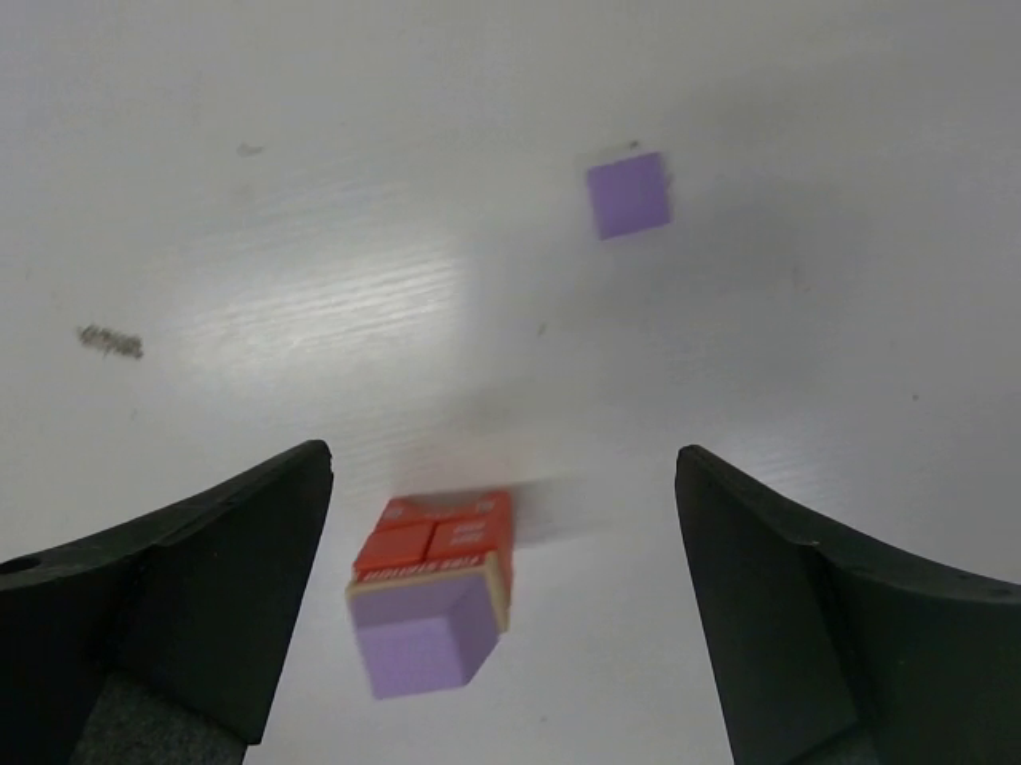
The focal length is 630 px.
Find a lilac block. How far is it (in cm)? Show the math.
Location: (426, 636)
Edge pixels: (360, 648), (495, 624)
Span in the image = √((495 - 360)² + (648 - 624)²) = 137 px
Actual span ≈ 5.0 cm
Distance = focal length · actual span / span in the image = 630 · 5.0 / 137 = 23.0 cm
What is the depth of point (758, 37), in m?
0.259
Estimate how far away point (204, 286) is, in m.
0.289
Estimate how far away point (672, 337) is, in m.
0.287
